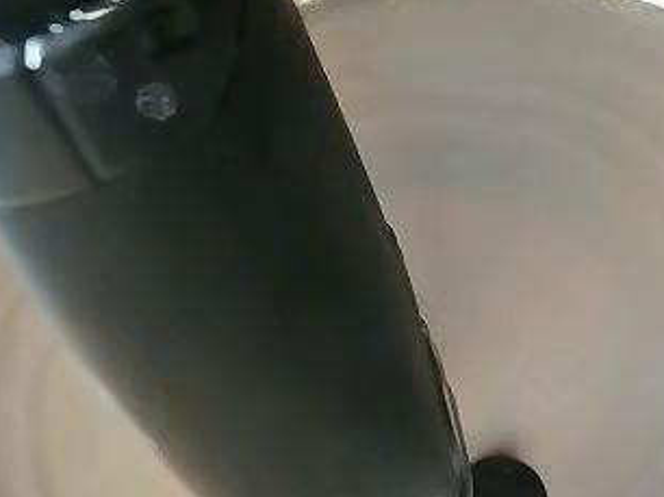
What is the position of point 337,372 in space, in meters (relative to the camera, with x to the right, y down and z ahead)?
(0.001, 0.014, 0.076)

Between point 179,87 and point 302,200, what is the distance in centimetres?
1.7

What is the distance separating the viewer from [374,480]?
8.7 cm

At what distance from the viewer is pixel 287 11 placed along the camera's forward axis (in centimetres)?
6.0

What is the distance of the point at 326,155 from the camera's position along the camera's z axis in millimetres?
66

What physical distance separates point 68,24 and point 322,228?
1.16 inches

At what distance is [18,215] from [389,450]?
0.169 ft

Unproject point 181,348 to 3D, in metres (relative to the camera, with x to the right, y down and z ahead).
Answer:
(-0.015, 0.010, 0.070)

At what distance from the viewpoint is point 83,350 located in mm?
73

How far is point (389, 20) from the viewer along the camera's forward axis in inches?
3.61

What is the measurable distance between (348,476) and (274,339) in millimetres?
25

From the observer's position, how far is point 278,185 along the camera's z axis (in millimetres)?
62

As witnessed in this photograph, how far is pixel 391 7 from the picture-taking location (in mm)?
91

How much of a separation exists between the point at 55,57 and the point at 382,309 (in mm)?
44

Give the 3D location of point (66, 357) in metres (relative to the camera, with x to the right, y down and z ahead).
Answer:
(-0.050, 0.020, 0.129)

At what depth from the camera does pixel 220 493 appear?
85 millimetres

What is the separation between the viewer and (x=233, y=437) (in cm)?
7.9

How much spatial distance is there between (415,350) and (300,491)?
2.3 cm
